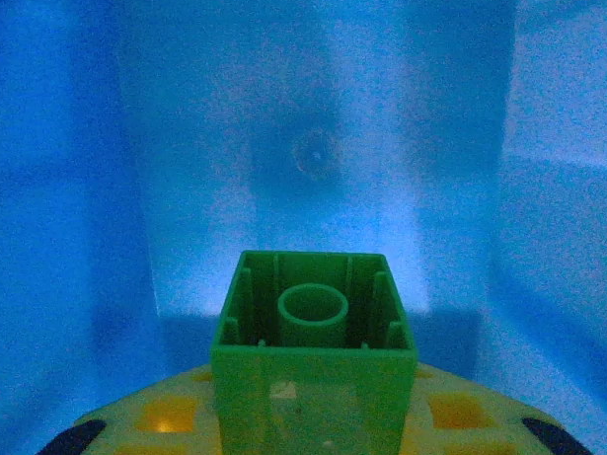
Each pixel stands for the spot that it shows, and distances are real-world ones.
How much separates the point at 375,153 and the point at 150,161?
0.251ft

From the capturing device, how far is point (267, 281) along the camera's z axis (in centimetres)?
9.7

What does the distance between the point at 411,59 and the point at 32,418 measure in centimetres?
13.9

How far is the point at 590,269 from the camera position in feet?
0.30

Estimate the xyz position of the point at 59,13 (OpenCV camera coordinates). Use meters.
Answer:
(-0.061, -0.054, 0.097)

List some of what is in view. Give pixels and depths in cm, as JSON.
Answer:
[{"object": "green lego", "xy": [313, 372], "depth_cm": 6.1}, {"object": "blue floor", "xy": [313, 112], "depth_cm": 12.7}]

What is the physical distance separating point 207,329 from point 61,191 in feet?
0.25

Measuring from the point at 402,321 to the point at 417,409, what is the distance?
0.050 ft

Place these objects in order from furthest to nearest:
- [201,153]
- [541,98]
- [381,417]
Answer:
[201,153]
[541,98]
[381,417]

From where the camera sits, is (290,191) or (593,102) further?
(290,191)

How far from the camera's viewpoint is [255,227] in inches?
5.42

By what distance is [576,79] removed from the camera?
0.10 meters

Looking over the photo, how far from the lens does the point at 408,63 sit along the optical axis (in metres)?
0.12

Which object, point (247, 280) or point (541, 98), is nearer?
point (247, 280)

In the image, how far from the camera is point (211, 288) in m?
0.14

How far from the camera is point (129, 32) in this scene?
12.1cm

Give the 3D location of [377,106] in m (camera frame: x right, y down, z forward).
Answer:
(0.024, -0.040, 0.126)

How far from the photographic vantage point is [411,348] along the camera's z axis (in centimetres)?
6.2
